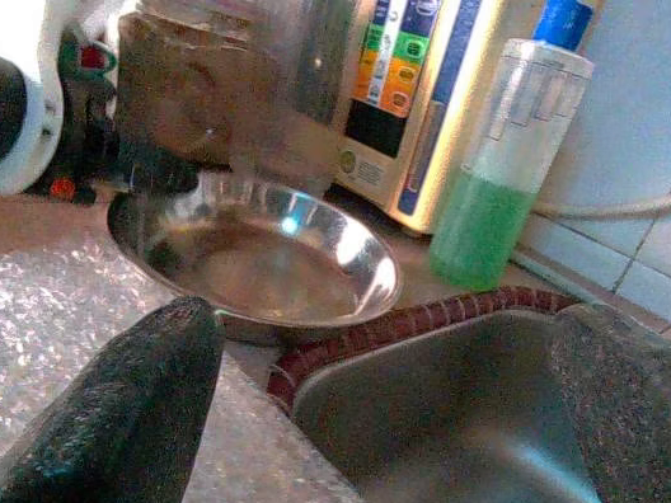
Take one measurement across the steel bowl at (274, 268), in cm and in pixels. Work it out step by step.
Physical size ≈ 15.8 cm
Edge pixels: (109, 213), (391, 307)
Apparent size = √((391 - 109)² + (307 - 213)²) = 297 px
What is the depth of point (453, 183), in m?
0.387
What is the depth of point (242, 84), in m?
0.434
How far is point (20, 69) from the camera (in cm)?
21.2
